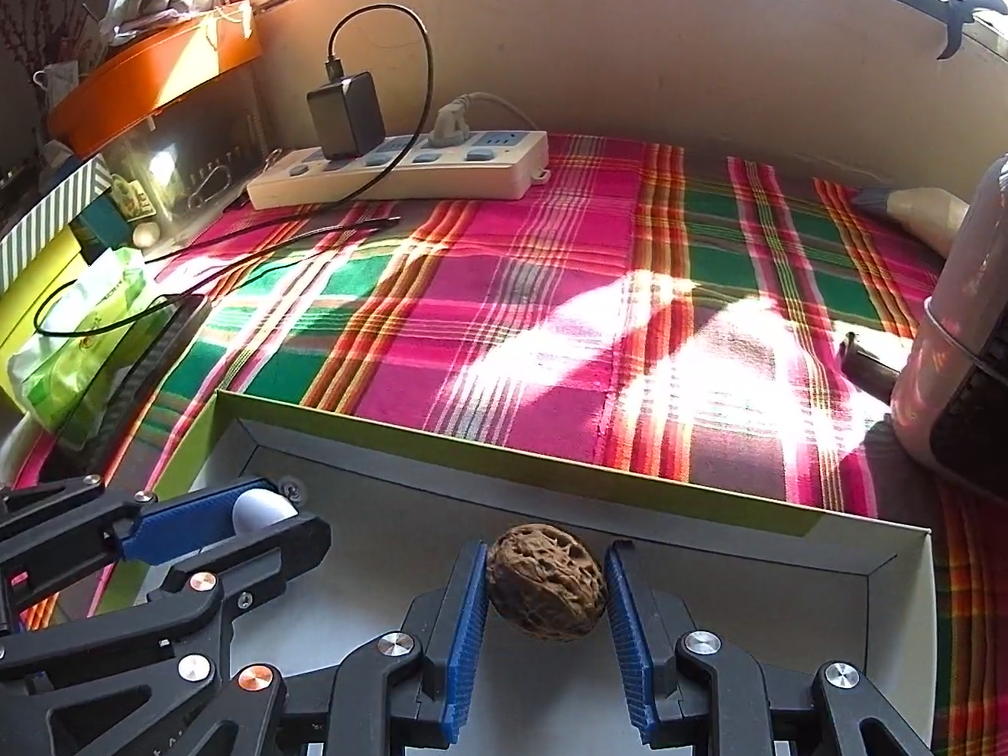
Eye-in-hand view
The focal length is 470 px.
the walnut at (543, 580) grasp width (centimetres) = 3.1
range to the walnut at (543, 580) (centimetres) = 10.1
